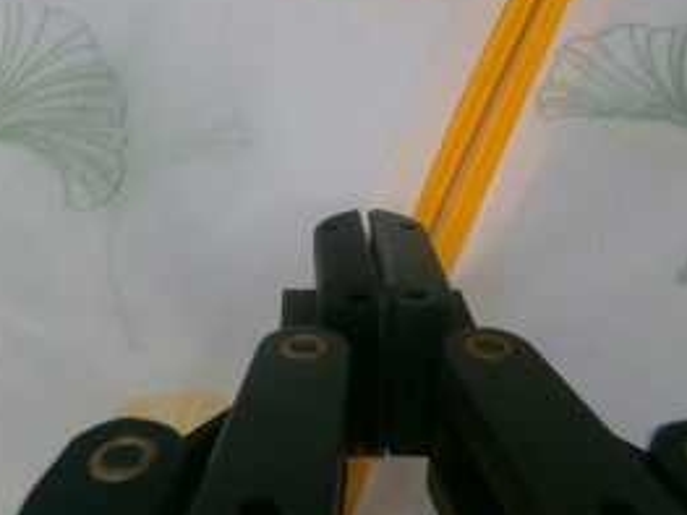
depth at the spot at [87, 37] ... 12 centimeters
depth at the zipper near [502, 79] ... 12 centimeters
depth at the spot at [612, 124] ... 12 centimeters
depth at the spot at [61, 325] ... 11 centimeters
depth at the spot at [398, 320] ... 7 centimeters
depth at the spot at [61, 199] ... 11 centimeters
